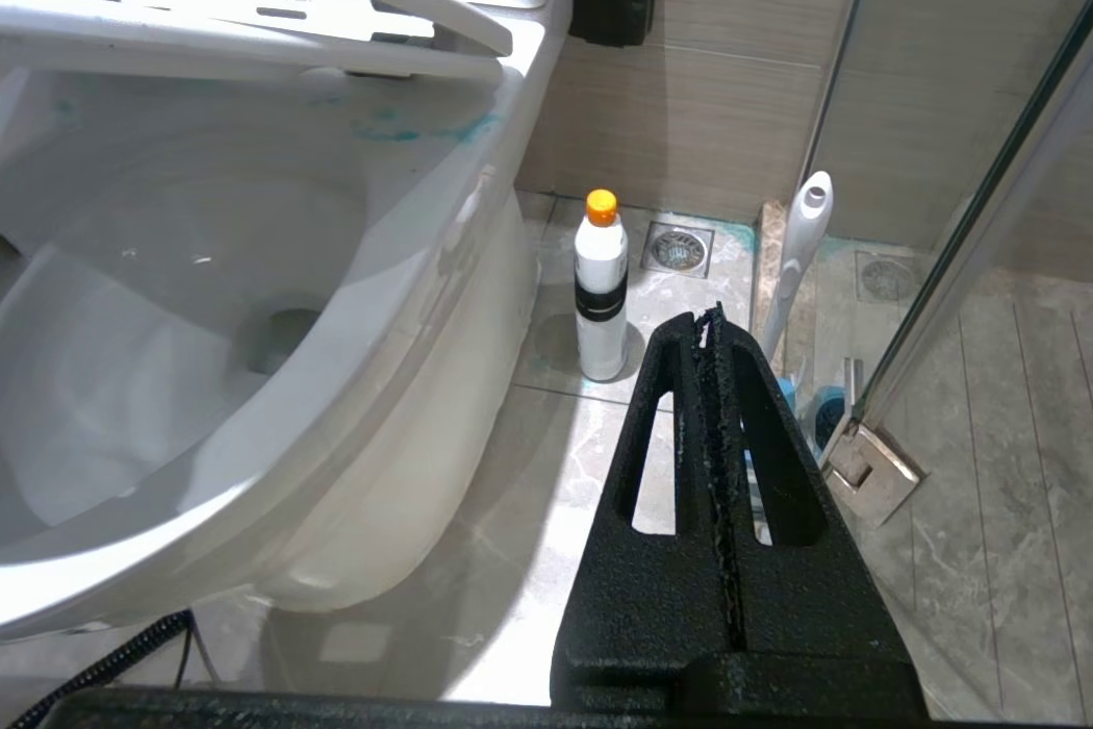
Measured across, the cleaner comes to 59 millimeters.
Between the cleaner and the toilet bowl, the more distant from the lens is the cleaner.
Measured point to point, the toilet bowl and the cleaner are 366 millimeters apart.
